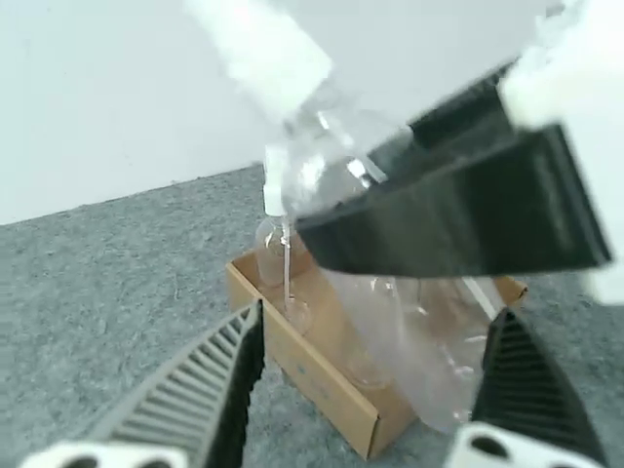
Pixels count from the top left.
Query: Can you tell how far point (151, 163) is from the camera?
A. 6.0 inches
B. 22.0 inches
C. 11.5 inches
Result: B
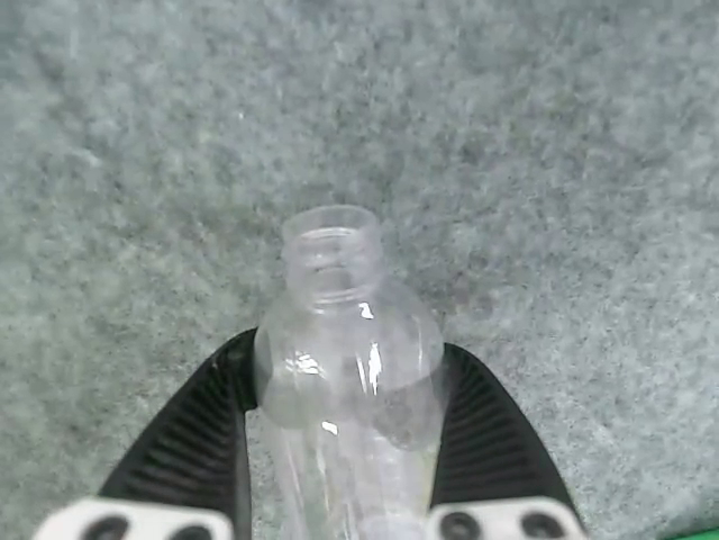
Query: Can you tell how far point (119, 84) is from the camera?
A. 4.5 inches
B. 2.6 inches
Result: A
